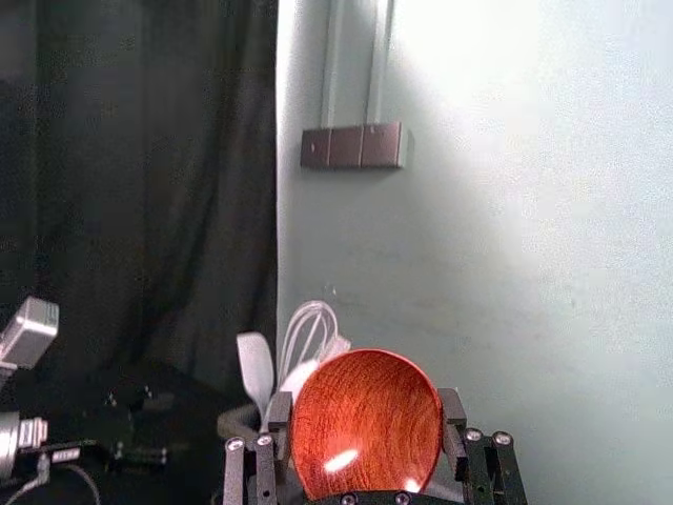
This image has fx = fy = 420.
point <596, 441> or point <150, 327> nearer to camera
Point <596, 441>
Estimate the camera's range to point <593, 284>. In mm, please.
About 674 millimetres
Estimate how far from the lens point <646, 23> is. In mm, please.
About 627 millimetres
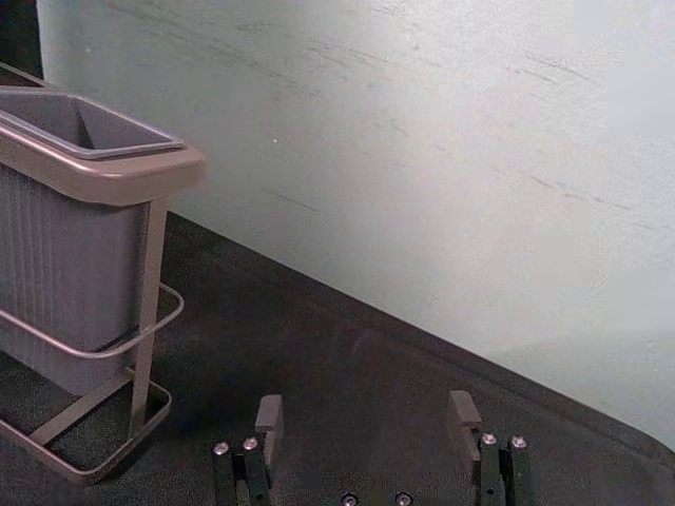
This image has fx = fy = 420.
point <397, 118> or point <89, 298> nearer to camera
Point <89, 298>
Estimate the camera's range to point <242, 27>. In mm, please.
About 661 millimetres
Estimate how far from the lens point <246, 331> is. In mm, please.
About 337 millimetres
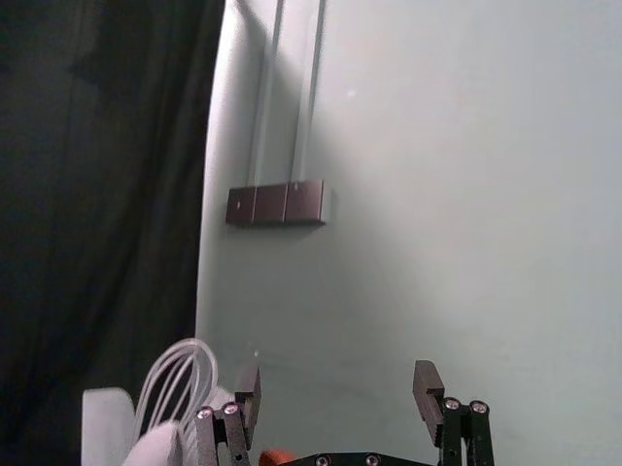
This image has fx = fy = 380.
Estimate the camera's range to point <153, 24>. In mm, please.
About 916 millimetres
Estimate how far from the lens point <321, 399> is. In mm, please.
About 747 millimetres
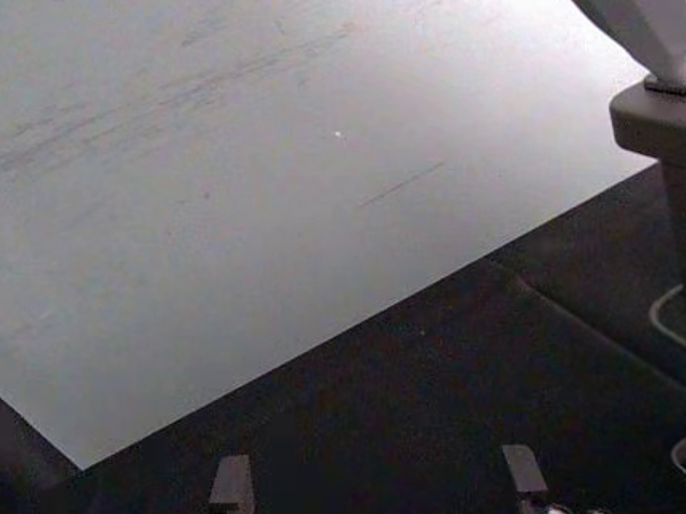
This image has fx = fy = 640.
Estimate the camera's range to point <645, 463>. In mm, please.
About 316 millimetres
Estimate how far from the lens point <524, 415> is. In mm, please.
About 361 millimetres
